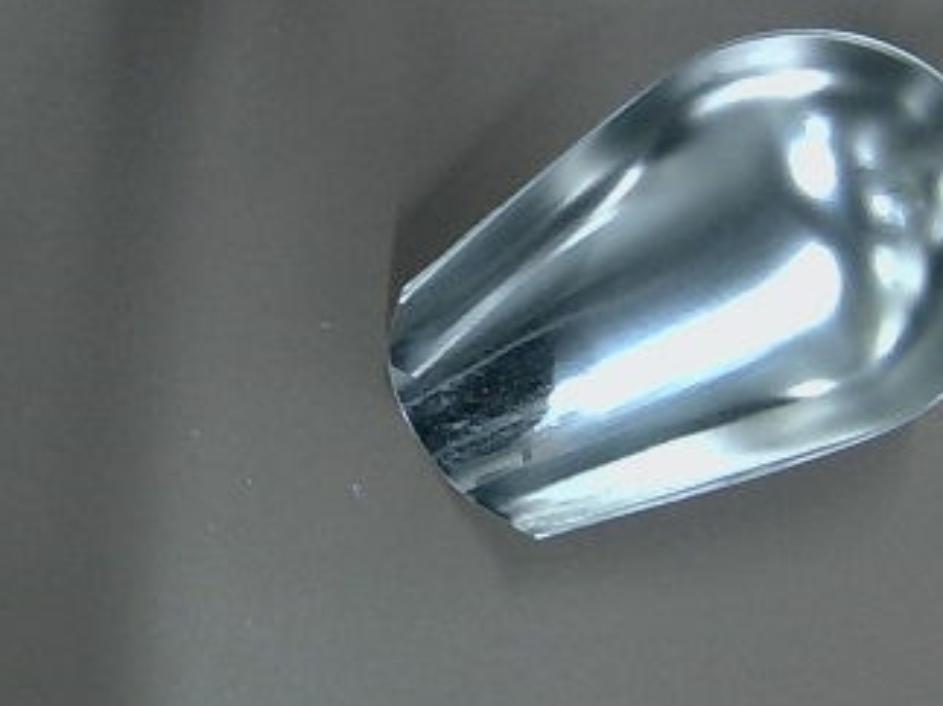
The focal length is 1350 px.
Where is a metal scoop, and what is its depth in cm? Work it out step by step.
Location: (713, 284)
Edge pixels: (751, 39), (888, 430)
Span in the image = √((888 - 751)² + (430 - 39)²) = 414 px
Real span ≈ 9.6 cm
Depth = focal length × real span / span in the image = 1350 × 9.6 / 414 = 31.3 cm
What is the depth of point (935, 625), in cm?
34.3
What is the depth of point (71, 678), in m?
0.343
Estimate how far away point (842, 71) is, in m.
0.311
